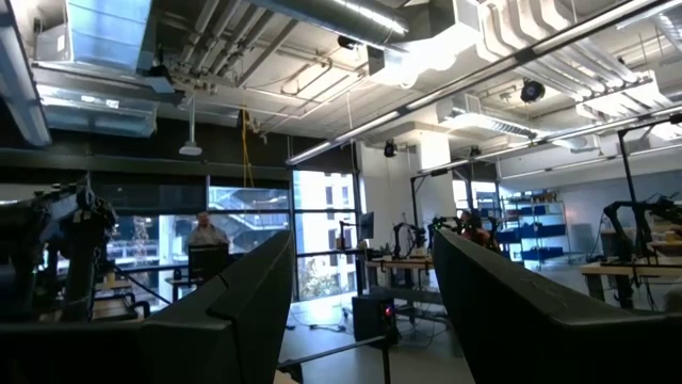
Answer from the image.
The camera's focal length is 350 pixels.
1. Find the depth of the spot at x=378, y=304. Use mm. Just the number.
3492
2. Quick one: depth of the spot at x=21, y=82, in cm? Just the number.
238.6
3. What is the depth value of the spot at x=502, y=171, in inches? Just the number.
181.7
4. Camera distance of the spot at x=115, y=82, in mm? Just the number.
2881
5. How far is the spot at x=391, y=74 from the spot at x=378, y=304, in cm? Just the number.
219.5
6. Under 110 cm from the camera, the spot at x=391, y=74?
no
